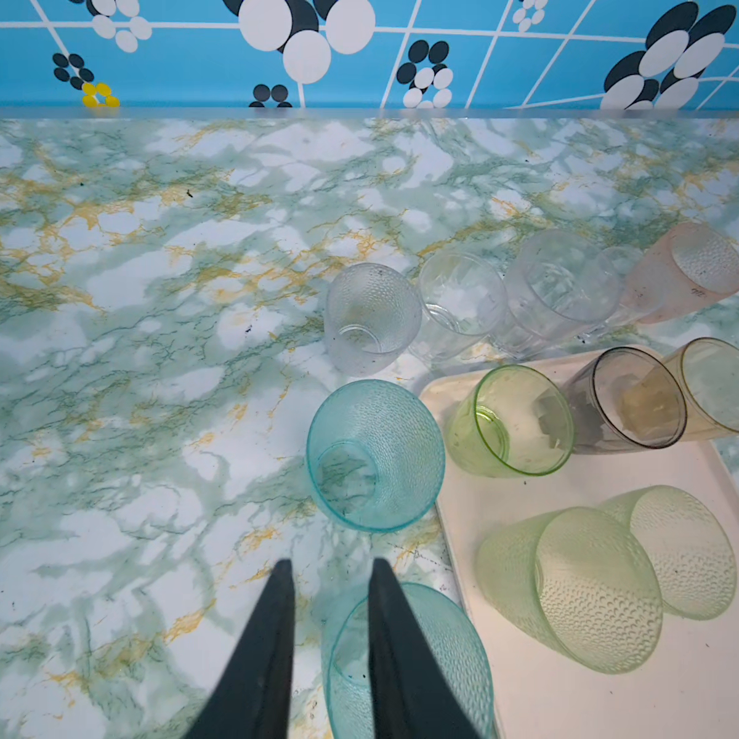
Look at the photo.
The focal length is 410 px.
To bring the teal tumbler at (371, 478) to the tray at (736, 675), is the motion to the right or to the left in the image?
right
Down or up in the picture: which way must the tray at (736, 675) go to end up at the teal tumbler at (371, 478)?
up
